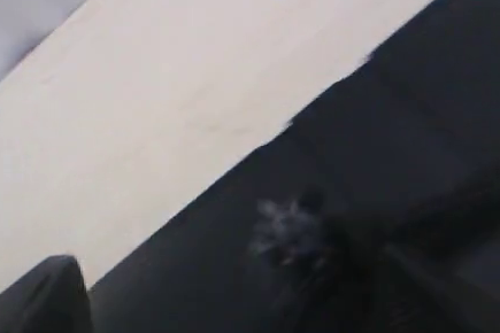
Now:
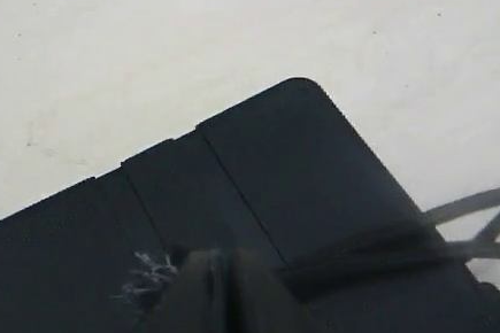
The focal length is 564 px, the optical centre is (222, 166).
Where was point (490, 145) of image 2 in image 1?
out of view
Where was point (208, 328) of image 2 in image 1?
on the gripper
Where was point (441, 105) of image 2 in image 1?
out of view
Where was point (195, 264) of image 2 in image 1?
on the gripper
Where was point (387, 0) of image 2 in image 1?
out of view
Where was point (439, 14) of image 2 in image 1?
out of view
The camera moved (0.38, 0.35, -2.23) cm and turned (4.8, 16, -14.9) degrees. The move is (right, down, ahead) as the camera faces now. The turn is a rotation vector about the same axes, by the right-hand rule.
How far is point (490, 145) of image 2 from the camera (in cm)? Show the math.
In image 1: out of view, so can't triangulate
Depth by eye ≈ 32.1 cm
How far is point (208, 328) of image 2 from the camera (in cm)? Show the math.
In image 1: it moves with the camera, so can't triangulate
Depth by eye ≈ 8.3 cm
